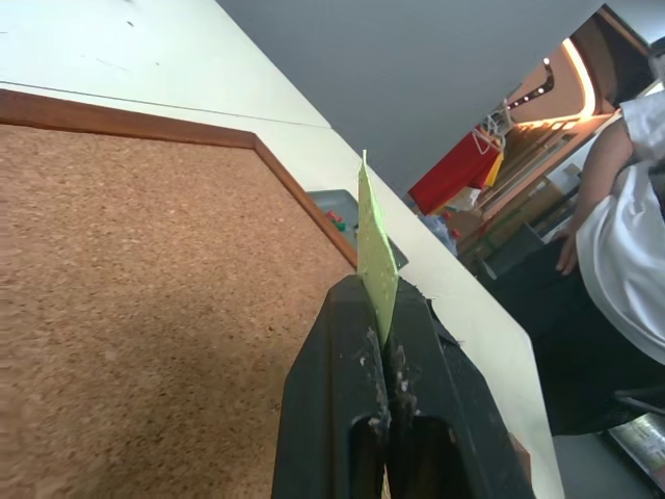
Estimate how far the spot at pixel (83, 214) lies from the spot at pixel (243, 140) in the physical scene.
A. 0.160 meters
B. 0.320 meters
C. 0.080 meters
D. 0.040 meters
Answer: A. 0.160 meters
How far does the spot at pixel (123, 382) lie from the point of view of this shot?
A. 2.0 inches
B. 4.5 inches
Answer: B. 4.5 inches
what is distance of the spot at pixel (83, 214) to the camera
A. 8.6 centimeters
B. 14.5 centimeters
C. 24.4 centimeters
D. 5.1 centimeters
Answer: B. 14.5 centimeters
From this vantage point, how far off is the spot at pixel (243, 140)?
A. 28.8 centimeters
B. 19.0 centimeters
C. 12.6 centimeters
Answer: A. 28.8 centimeters
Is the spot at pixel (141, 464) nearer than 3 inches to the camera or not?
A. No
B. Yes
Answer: A. No
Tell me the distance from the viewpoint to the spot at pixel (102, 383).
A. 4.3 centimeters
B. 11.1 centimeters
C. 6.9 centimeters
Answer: B. 11.1 centimeters
